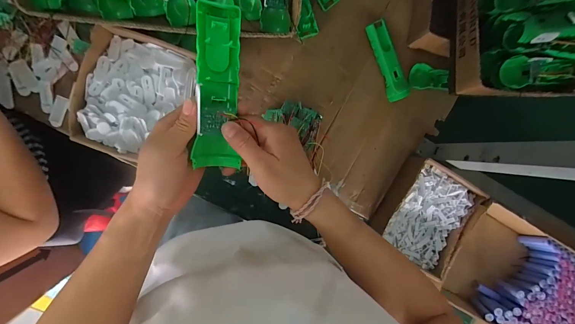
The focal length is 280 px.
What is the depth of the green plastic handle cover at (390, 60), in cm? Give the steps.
Endpoints: (375, 21), (400, 100)
True size ≈ 17.3 cm
Size in the image = sqrt((400 - 375)^2 + (100 - 21)^2) = 83 px
Distance from the camera = focal length * true size / size in the image = 280 * 17.3 / 83 = 58.4 cm
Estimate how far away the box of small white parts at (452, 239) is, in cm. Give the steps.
Endpoints: (479, 189), (427, 275)
True size ≈ 21.4 cm
Size in the image = sqrt((479 - 427)^2 + (275 - 189)^2) = 100 px
Distance from the camera = focal length * true size / size in the image = 280 * 21.4 / 100 = 59.9 cm
